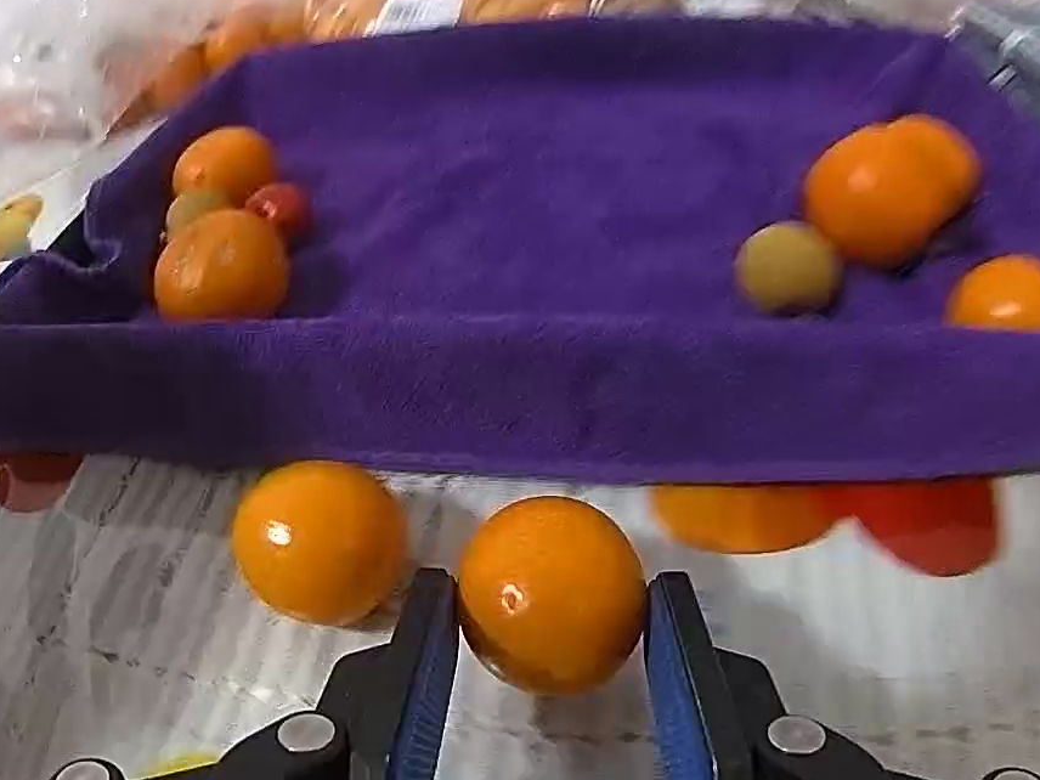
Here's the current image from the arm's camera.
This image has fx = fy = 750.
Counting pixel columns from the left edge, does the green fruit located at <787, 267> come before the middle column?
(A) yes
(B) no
B
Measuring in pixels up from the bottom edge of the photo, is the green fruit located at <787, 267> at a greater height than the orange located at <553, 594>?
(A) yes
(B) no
A
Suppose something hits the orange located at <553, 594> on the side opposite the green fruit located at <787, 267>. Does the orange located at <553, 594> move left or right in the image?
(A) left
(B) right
B
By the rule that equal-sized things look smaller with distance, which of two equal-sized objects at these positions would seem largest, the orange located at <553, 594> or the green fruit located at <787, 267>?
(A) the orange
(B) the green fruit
A
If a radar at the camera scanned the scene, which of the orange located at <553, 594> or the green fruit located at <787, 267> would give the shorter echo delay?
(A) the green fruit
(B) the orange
B
